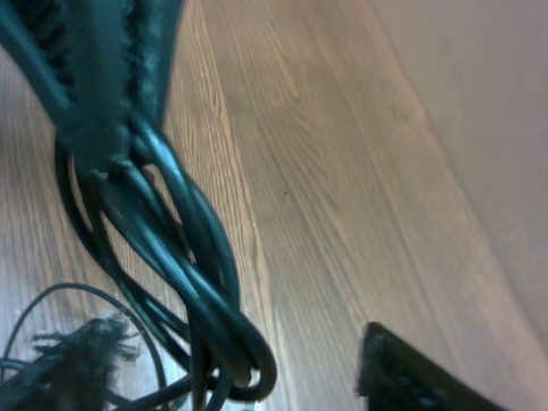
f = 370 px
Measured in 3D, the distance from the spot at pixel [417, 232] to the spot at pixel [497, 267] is 13.7 cm.
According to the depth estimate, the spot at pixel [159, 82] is 8.2 cm from the camera.
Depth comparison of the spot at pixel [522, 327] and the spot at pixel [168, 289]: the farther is the spot at pixel [522, 327].
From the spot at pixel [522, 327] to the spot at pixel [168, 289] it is 47.6 cm.
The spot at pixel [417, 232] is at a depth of 53.3 cm.
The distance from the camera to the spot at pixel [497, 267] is 56.1 cm.
